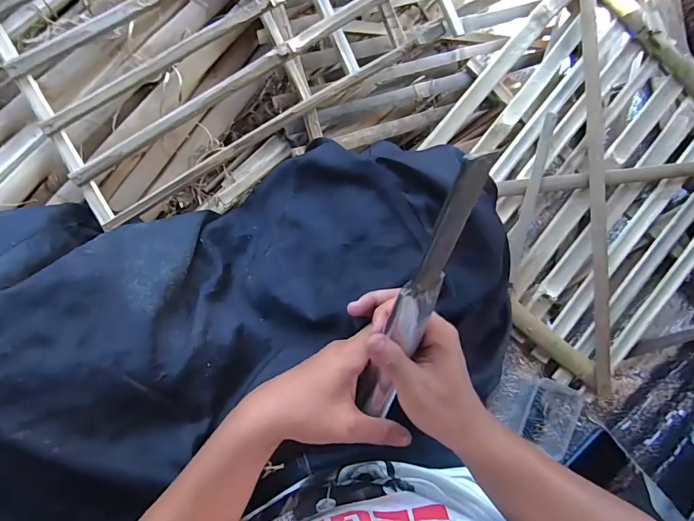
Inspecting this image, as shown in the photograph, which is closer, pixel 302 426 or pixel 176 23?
pixel 302 426

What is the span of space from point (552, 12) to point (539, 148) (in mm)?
205

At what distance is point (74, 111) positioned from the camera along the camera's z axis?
480 millimetres

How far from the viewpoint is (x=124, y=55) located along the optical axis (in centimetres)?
52.1

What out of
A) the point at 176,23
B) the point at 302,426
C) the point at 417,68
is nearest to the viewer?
the point at 302,426

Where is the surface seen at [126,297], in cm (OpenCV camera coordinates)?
(-23.0, 3.8, 42.2)

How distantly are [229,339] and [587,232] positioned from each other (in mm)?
541

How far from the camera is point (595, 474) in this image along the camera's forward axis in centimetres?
68.1

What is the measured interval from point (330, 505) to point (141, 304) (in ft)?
0.882

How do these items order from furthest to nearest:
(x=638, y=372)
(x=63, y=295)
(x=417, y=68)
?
1. (x=638, y=372)
2. (x=417, y=68)
3. (x=63, y=295)

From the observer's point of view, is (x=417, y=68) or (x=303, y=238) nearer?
(x=303, y=238)

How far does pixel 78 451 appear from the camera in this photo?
34.8cm

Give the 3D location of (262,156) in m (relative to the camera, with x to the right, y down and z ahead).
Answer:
(-0.120, -0.146, 0.578)

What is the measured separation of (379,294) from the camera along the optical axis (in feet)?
1.137

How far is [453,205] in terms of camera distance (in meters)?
0.238

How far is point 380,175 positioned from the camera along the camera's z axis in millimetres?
438

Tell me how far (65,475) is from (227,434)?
0.169 metres

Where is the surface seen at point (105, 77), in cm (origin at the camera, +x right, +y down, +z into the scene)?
(-31.1, -23.4, 52.0)

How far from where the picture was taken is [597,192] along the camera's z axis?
63.5cm

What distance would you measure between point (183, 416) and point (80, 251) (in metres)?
0.202

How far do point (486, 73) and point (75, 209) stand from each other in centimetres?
59.3

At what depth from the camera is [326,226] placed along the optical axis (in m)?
0.464

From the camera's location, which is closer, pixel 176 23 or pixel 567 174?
pixel 176 23
